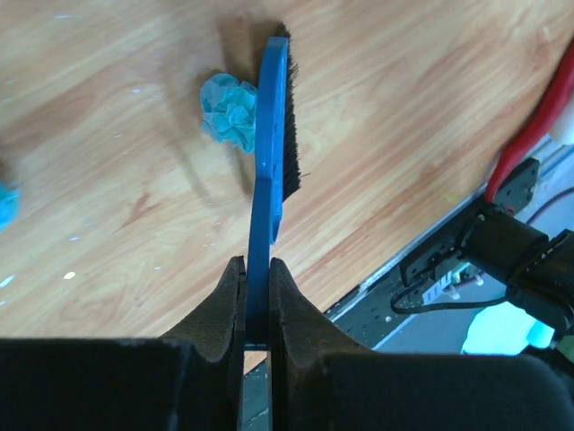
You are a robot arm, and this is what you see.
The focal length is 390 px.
Q1. The surface at (398, 29) is how far from the camera? Use cm. Leave out the unit.
A1. 24.9

Q2. The surface at (331, 261) is how far from the camera? Use cm. Leave out the unit.
A2. 33.2

Q3. The surface at (544, 261) is how far from the camera? Use cm. Leave out the unit.
A3. 35.3

Q4. The surface at (272, 316) is how far from the camera? Use cm. Leave out the unit.
A4. 9.2

